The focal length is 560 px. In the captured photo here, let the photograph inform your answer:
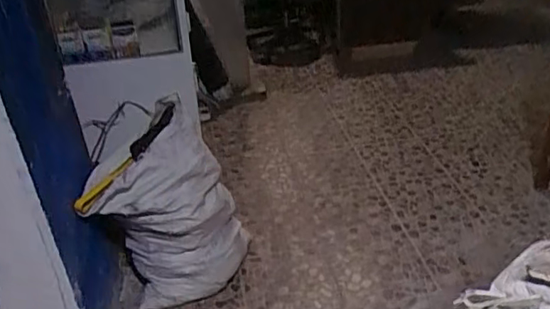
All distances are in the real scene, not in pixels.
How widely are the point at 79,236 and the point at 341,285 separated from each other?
0.843 meters

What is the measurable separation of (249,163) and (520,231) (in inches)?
43.01

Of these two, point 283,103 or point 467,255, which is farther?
point 283,103

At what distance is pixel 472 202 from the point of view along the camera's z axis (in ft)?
7.106

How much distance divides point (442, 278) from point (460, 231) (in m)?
0.269

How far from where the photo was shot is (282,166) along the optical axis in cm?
244.0

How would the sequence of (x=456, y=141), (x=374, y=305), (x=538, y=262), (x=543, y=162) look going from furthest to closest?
(x=456, y=141) → (x=543, y=162) → (x=374, y=305) → (x=538, y=262)

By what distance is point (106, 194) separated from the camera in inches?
59.18

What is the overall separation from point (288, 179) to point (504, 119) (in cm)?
103.2

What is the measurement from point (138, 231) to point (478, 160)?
4.841 feet

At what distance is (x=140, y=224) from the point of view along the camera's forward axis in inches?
62.58

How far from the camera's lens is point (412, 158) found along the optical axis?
7.927 ft

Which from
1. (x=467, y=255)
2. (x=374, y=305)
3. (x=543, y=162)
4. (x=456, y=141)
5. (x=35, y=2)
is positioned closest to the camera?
(x=35, y=2)

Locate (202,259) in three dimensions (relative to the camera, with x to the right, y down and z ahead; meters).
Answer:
(-0.222, 0.319, 1.715)

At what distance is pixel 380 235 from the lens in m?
2.056

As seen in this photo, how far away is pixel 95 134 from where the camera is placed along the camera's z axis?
178.9 cm

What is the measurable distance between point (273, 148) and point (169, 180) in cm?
91.6

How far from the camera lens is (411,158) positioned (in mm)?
2416

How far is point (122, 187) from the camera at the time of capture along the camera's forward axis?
152.6 cm

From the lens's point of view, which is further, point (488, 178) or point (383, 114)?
point (383, 114)

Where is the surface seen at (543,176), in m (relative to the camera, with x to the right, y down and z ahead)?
(1.090, 0.091, 2.289)

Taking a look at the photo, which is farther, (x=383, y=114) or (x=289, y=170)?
(x=383, y=114)

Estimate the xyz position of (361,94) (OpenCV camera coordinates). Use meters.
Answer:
(0.435, -0.302, 2.837)
